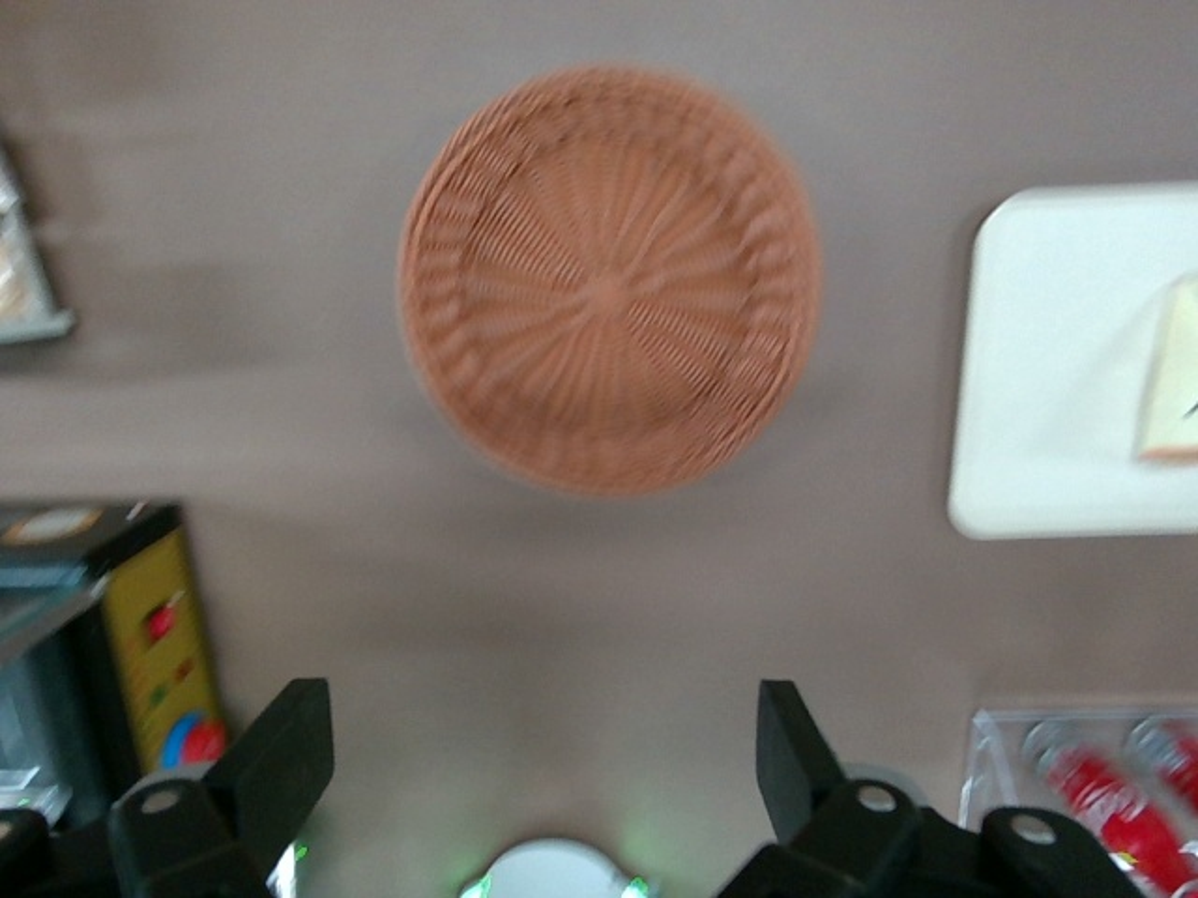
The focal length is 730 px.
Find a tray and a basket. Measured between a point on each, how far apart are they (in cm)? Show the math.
Tray: pixel (1051, 376), depth ≈ 56.3 cm
Basket: pixel (609, 281), depth ≈ 54.5 cm
Gap in the image plane ≈ 35.2 cm
Depth gap = 56.3 - 54.5 = 1.8 cm
Distance = √(gap in the image plane² + depth gap²) = √(35.2² + 1.8²) = 35.2 cm
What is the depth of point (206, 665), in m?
0.649
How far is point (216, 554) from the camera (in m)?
0.634
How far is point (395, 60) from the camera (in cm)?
51.5
